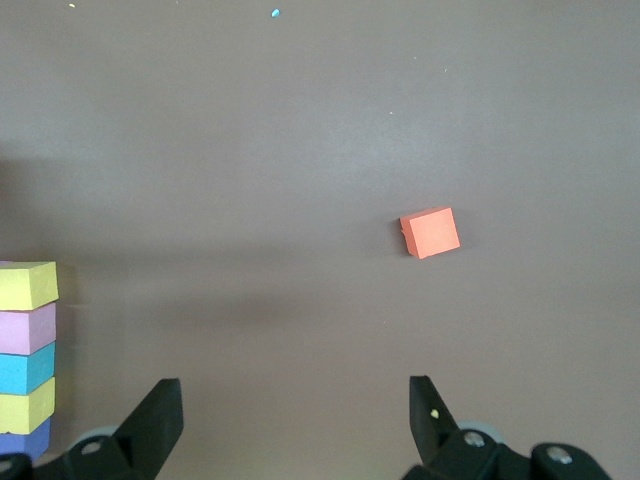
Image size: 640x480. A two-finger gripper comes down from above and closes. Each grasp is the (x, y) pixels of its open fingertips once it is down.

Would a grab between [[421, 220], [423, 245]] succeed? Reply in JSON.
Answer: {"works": false, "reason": "too_narrow"}

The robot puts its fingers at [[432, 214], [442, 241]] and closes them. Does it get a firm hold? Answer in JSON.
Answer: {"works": false, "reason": "too_narrow"}

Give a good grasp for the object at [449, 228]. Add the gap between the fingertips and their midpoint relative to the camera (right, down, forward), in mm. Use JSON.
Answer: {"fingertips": [[419, 203], [432, 259]], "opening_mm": 88, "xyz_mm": [154, -15, 576]}

